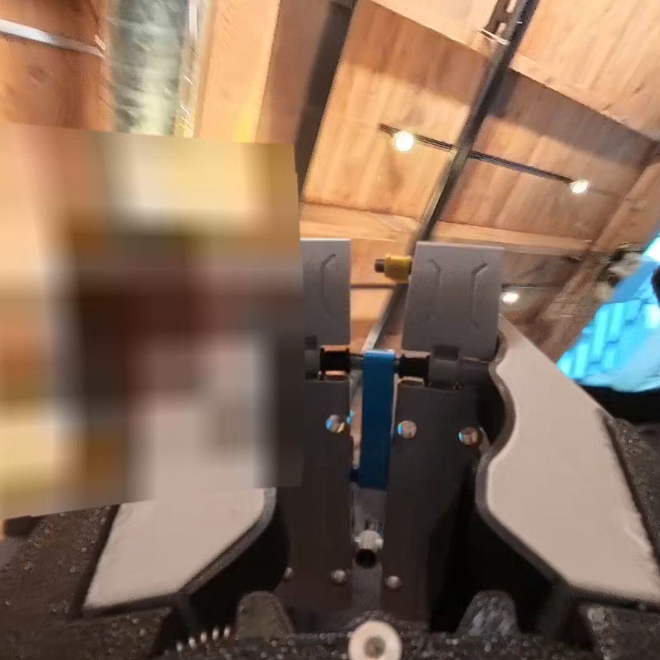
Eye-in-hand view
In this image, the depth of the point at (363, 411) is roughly 11.7 cm.
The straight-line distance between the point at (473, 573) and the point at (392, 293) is 427.1 cm.
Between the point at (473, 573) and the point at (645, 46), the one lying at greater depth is the point at (645, 46).
